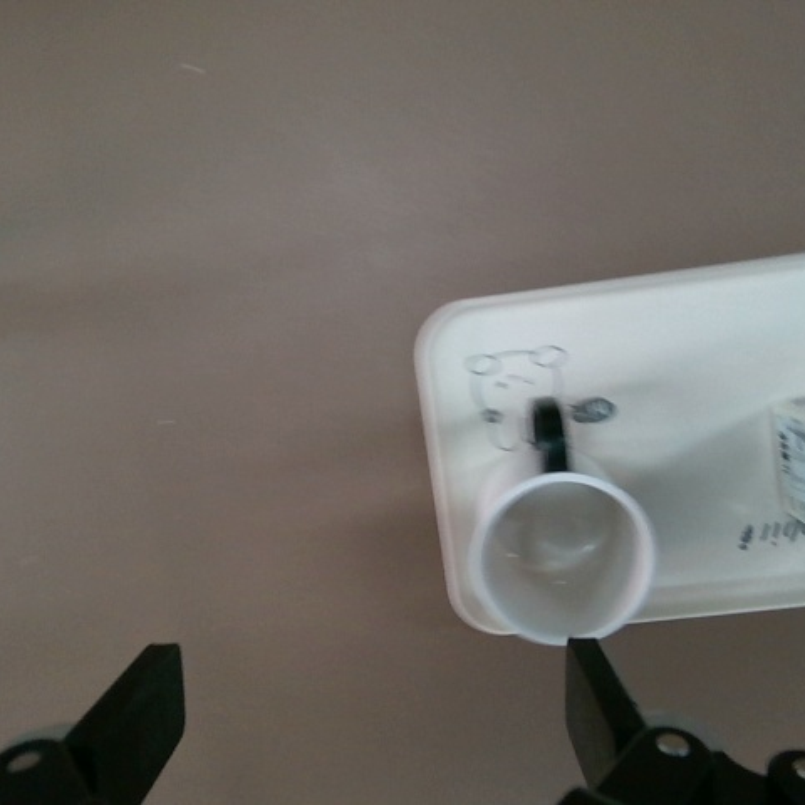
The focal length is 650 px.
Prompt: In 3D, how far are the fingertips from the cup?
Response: 28.1 centimeters

